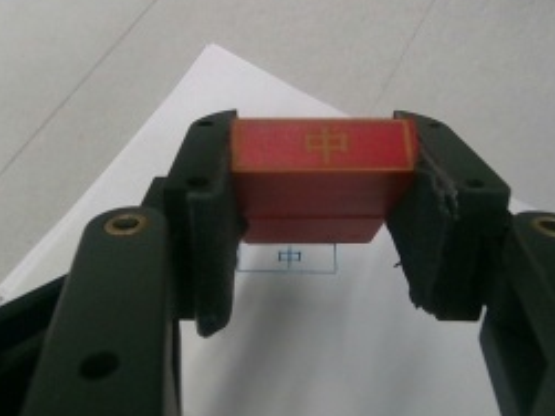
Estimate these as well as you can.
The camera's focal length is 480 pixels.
Of the red stamp block at x=321, y=175 and the spot at x=111, y=56, the one sitting further away is the spot at x=111, y=56.
The distance from the spot at x=111, y=56 to the spot at x=215, y=386 is 12 cm.
The range from the camera to the spot at x=542, y=82 is 18 cm.
From where the picture was taken, the spot at x=215, y=386 is about 13 cm away.
